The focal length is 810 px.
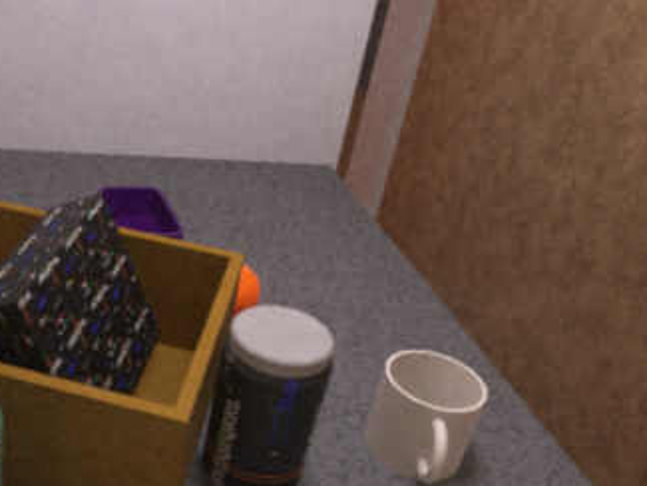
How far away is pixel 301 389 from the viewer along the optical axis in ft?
1.995

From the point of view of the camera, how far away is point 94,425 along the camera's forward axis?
55.4 cm

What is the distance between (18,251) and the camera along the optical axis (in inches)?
25.33

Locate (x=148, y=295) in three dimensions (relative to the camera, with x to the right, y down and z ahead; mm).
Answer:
(-174, 53, 793)

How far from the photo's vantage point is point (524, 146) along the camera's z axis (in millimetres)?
1102

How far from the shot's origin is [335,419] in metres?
0.782

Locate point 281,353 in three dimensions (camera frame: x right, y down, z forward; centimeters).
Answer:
(-3.1, 8.3, 60.5)

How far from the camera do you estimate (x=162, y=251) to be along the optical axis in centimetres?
77.1

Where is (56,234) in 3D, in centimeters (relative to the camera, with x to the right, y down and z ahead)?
(-22.3, -0.8, 65.7)

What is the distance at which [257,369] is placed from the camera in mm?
602

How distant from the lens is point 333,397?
812 mm

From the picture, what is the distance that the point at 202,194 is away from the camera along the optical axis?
1174 millimetres
